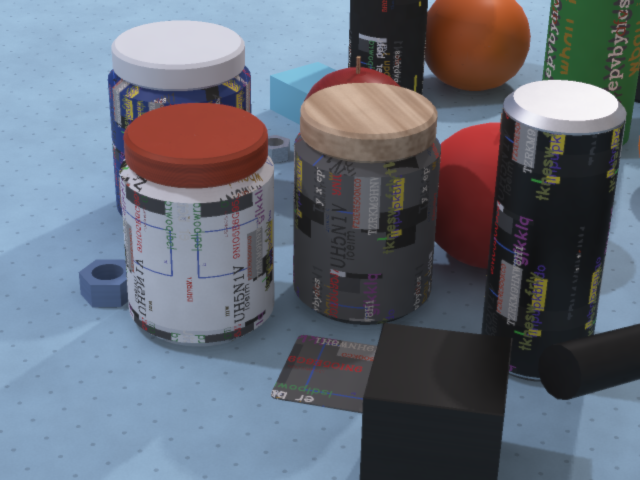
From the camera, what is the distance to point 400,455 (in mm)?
496

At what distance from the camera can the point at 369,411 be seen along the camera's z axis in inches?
19.25

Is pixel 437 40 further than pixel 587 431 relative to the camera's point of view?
Yes

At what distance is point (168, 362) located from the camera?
1.966ft

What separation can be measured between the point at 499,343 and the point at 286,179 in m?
0.28

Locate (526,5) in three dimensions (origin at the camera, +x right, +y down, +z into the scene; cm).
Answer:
(17.6, -20.0, 107.0)

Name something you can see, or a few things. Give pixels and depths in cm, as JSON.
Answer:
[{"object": "jar", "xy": [198, 223], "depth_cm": 57.1}, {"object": "can", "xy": [551, 216], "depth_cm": 54.4}]

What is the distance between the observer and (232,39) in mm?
688

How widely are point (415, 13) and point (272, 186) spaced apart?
28.5 centimetres

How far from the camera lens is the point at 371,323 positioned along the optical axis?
0.63 meters

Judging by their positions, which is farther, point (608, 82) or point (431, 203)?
point (608, 82)

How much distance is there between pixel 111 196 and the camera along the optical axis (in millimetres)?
749

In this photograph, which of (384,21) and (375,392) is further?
(384,21)

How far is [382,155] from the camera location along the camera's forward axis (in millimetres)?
582

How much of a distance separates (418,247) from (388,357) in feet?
0.38

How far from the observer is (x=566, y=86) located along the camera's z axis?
0.56 metres

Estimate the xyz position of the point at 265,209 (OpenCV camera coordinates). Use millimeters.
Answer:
(-26, -14, 592)

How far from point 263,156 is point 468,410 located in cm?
16.9
